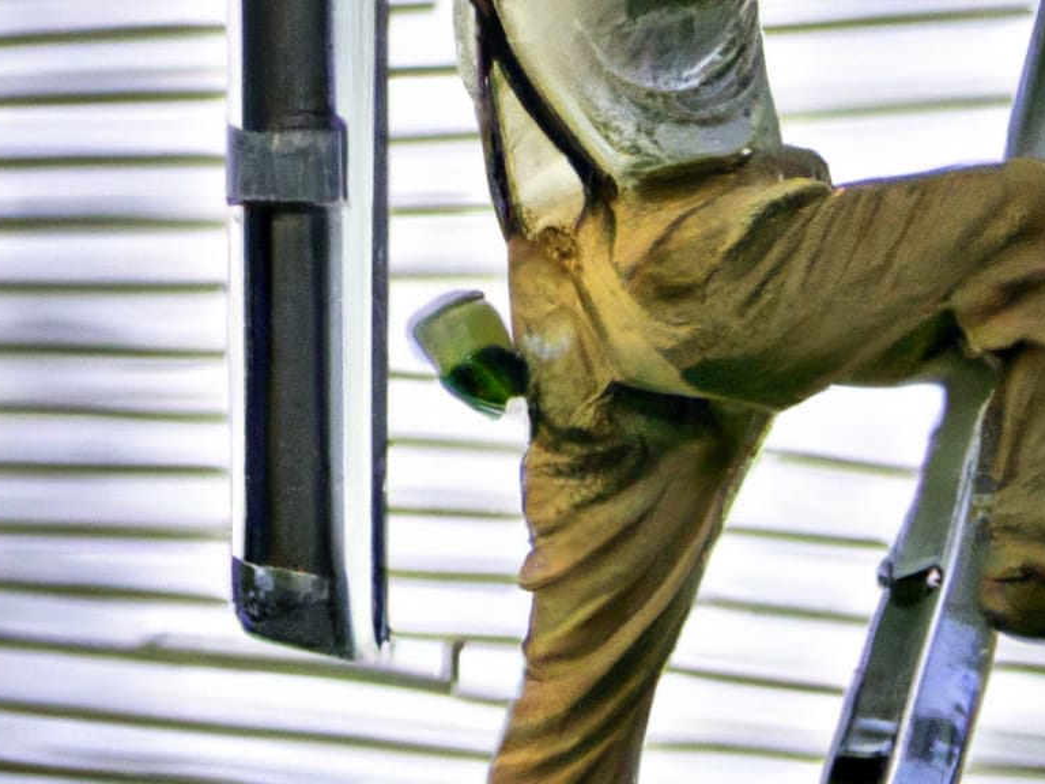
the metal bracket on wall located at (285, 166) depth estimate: 2.95 m
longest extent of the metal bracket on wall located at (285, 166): 0.15 m
